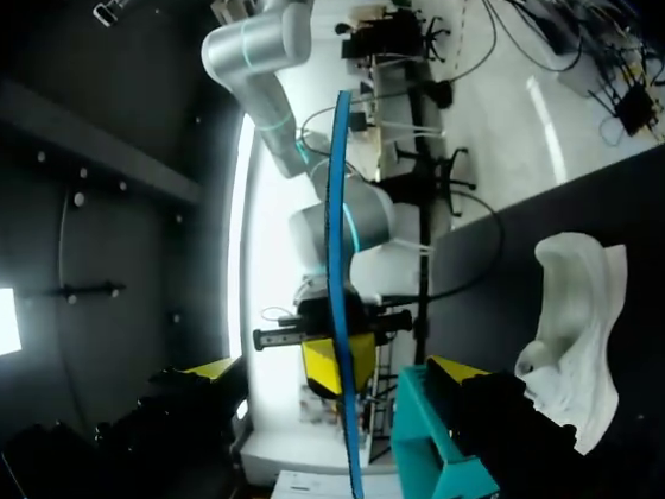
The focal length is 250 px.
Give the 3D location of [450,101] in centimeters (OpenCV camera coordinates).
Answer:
(123.2, -159.6, 211.4)

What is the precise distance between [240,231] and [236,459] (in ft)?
10.87

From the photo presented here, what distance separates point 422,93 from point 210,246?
3.72 metres

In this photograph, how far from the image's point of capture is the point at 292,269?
326.3 centimetres

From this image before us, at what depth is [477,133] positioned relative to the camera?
169.9 cm

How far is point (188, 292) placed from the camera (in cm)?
297.7

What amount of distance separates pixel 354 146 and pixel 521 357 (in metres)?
3.46

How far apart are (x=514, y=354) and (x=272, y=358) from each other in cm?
339.4

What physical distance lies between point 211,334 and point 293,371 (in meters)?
1.25

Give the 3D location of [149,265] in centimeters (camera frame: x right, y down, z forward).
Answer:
(-211.3, 14.4, 232.3)

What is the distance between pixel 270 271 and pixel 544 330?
10.865ft

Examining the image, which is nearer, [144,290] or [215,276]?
[144,290]

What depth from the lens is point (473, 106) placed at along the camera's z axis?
1690mm

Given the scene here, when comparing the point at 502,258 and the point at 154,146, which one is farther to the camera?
the point at 154,146

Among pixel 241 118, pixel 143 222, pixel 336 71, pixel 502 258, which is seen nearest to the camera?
pixel 502 258

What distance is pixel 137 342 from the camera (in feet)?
6.49

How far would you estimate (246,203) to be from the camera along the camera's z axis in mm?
3446

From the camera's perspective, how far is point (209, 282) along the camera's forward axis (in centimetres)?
303.5

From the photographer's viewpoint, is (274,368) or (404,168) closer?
(404,168)

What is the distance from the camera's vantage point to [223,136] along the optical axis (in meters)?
3.15

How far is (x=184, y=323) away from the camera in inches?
113.73

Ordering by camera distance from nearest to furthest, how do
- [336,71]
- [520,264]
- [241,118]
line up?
[520,264], [241,118], [336,71]

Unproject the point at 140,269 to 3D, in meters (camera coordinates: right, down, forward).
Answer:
(-2.122, 0.174, 2.175)
